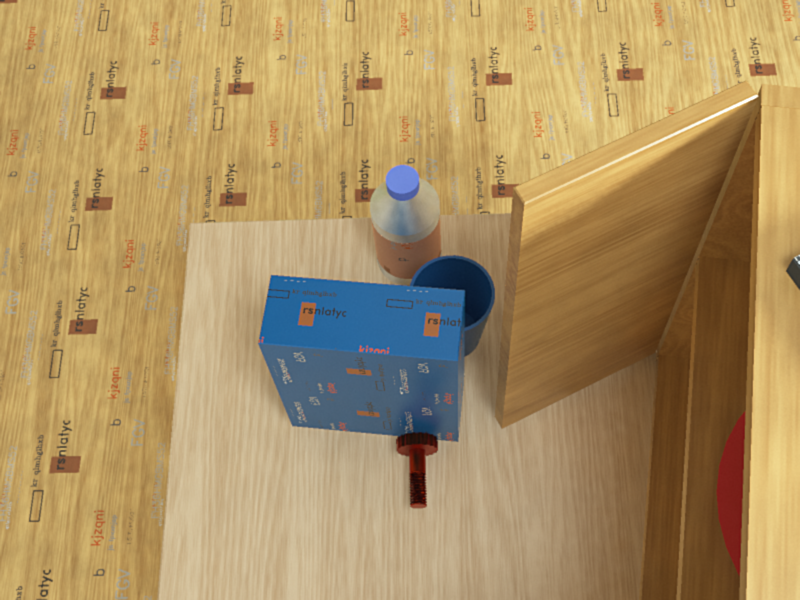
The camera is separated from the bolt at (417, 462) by 101cm.
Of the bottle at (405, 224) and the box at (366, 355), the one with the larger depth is the bottle.
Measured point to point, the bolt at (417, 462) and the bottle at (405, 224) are 22cm apart.
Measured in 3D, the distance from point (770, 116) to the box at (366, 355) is 35cm.
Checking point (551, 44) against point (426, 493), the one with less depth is point (426, 493).
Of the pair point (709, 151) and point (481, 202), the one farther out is point (481, 202).
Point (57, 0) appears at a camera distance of 223cm.
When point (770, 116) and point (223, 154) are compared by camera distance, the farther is point (223, 154).
